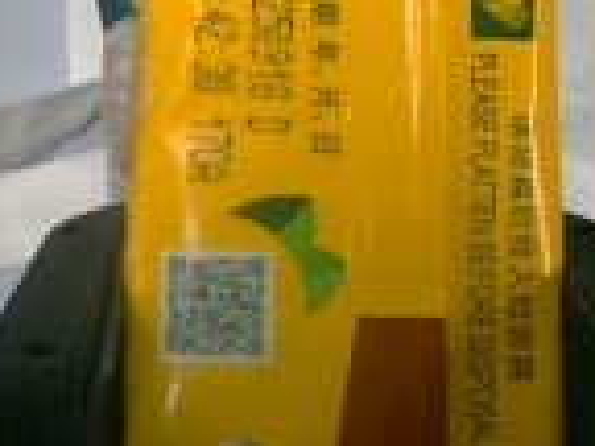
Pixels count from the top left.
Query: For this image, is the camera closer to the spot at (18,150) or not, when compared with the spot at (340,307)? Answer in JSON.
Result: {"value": false}
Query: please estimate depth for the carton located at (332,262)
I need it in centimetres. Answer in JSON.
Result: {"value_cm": 8.4}
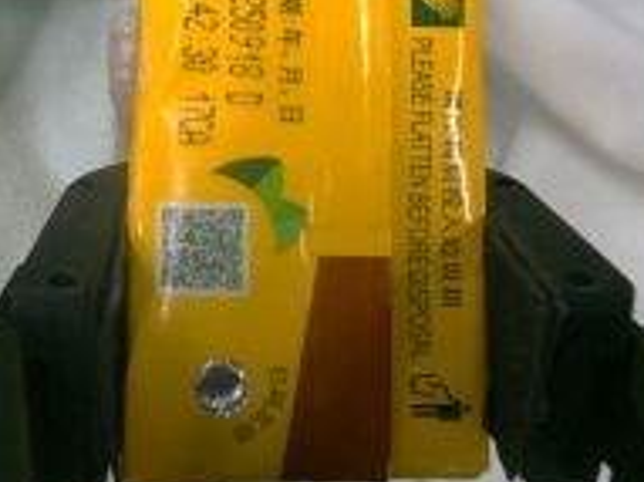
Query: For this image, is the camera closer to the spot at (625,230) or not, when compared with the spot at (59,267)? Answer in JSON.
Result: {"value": false}
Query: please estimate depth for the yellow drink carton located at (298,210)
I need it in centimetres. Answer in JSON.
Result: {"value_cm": 8.5}
